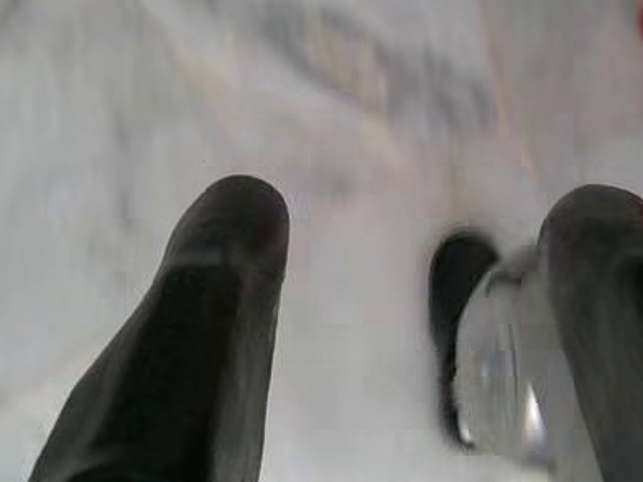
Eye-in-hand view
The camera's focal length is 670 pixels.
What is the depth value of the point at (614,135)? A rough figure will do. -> From the lens, the point at (614,135) is about 62 centimeters away.
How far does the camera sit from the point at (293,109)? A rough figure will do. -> As far as I can tell, the point at (293,109) is 66 centimeters from the camera.
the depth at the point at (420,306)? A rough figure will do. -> The distance from the camera to the point at (420,306) is 65 centimeters.
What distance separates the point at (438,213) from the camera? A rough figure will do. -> The distance from the camera to the point at (438,213) is 65 centimeters.
